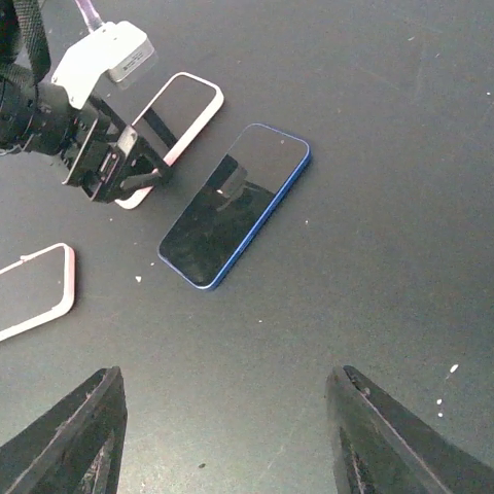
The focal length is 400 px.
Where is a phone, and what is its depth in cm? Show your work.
Pixel: (267, 159)
Edge pixels: (181, 275), (285, 133)
Size in pixels = sqrt((285 - 181)^2 + (275 - 133)^2) = 176 px
True size ≈ 14.8 cm
Distance from the camera = focal length * true size / size in pixels = 400 * 14.8 / 176 = 33.6 cm
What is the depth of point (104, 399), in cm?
8.0
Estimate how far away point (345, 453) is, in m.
0.08
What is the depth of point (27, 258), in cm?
41.9
